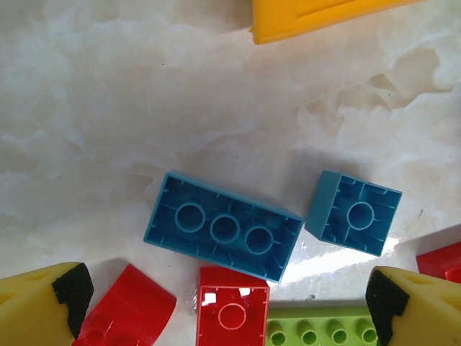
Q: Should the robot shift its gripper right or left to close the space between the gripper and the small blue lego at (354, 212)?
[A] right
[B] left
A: A
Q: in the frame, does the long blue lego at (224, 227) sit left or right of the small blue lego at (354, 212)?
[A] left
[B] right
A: A
